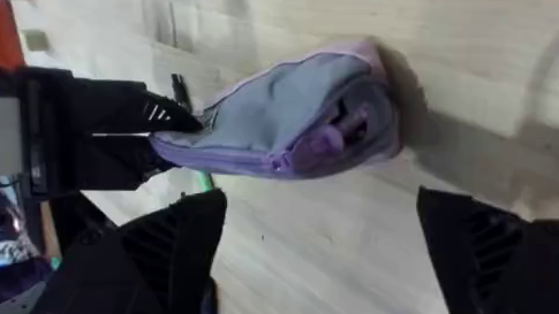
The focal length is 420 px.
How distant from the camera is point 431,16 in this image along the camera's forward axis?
24.4 centimetres

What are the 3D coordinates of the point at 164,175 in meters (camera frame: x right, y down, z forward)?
(-0.152, 0.025, 0.579)

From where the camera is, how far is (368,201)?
31.9 centimetres

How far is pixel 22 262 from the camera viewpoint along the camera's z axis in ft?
6.45

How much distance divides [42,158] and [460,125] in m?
0.30

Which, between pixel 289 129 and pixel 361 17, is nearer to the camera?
pixel 289 129

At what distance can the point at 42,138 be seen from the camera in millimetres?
335

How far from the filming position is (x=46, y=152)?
13.21 inches

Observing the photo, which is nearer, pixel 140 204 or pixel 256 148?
pixel 256 148

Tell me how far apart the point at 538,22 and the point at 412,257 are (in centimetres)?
17.7

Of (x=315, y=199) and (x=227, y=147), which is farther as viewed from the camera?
(x=315, y=199)

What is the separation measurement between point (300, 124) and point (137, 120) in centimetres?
17.0

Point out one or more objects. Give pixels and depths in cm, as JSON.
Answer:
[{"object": "bag", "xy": [291, 117], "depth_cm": 24.8}]

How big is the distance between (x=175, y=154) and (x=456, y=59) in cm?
20.2

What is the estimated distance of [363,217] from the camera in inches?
12.91

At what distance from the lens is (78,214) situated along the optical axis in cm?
150.9

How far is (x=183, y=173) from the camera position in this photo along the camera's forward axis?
1.755ft

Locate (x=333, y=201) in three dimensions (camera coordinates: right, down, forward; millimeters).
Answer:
(45, 38, 348)
